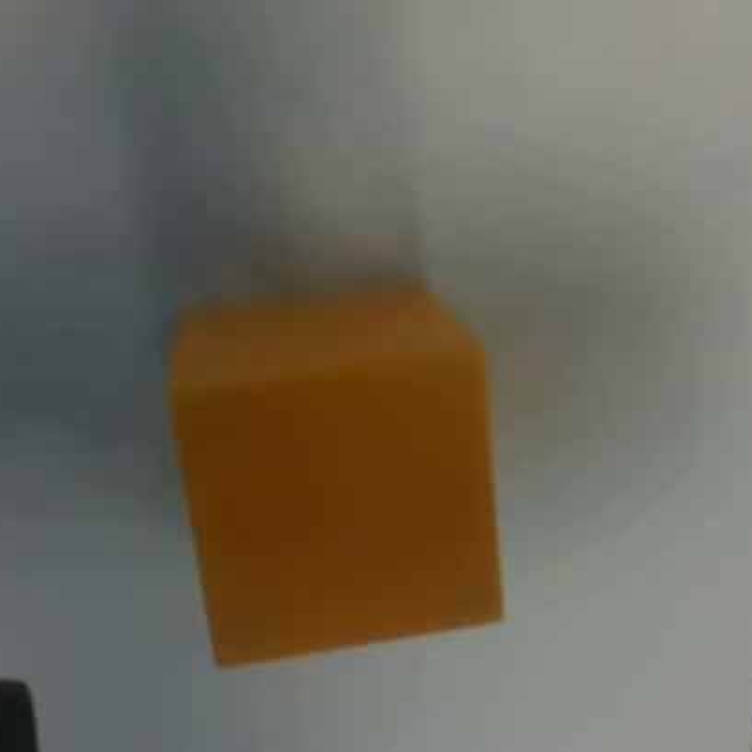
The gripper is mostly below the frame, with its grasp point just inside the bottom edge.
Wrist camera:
How far is it, along the gripper's heading, from the fingertips to the orange block located at (333,425) (centimeters)? Leave out the unit. 2
